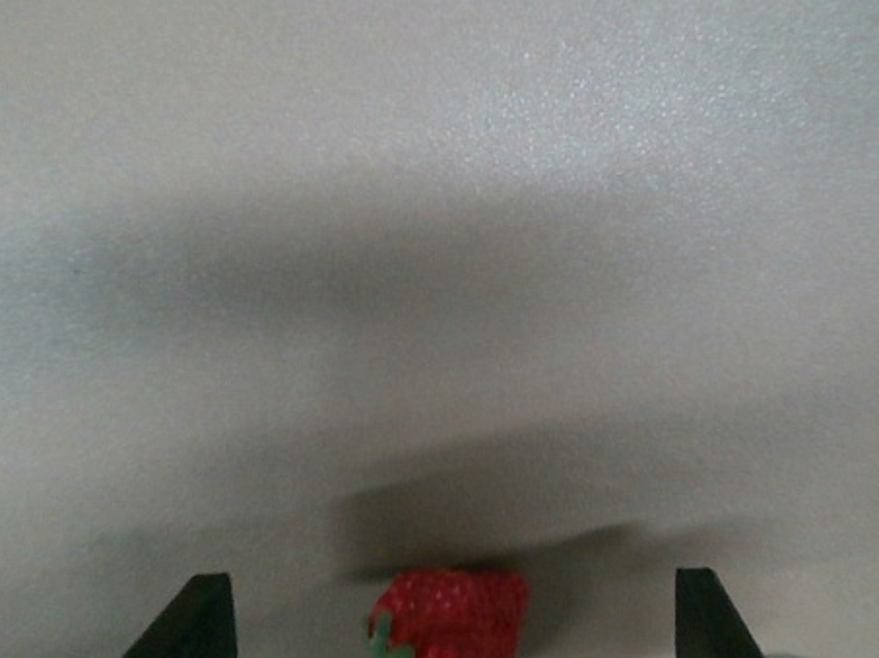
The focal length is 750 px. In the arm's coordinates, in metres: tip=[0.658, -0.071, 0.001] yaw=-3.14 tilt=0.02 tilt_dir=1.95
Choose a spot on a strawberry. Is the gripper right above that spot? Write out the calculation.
Strawberry: pixel (447, 625)
Going straight down, the gripper lands at: (456, 583)
Offset right in the image ~ -0.001 m
Offset up in the image ~ -0.003 m
Image right, in the arm's axes = (cos(yaw), sin(yaw)) = (cos(-3.14), sin(-3.14)) = (-1.000, -0.002)
Image up, in the arm's axes = (-sin(yaw), cos(yaw)) = (0.002, -1.000)
Move = offset right * image right + offset up * image up = -0.001 * (-1.000, -0.002) + (-0.003) * (0.002, -1.000) = (0.001, 0.003) m
Target = tip + move = (0.658, -0.071) + (0.001, 0.003) = (0.659, -0.068) m
Length of the move = sqrt(0.001**2 + 0.003**2) = 0.003 m
Lined up (within 0.02 m)? 0.003 < 0.02, so yes
